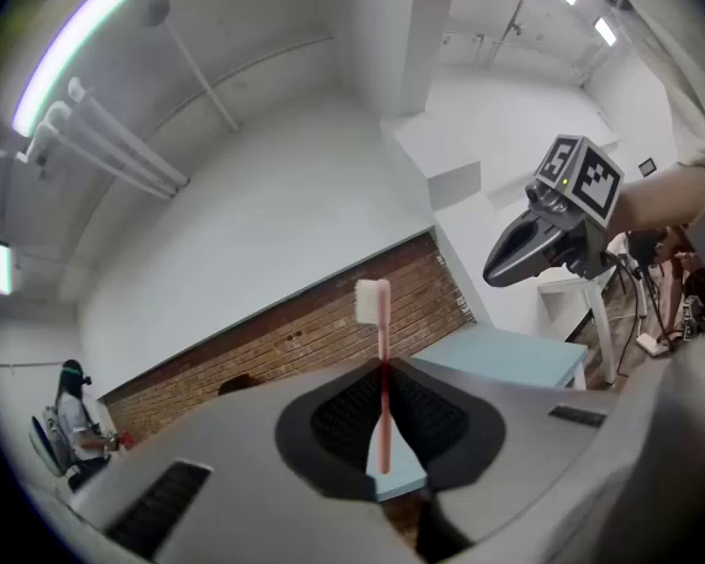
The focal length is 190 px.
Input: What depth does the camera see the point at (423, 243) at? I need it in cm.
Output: 112.4 centimetres.
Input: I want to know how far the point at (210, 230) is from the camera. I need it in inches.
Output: 44.6 inches.
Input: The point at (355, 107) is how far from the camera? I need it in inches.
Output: 44.9 inches.
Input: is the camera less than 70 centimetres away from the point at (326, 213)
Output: No.
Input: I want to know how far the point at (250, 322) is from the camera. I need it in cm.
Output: 118.0 centimetres.
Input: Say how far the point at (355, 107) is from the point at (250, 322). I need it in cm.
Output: 180.5 centimetres.
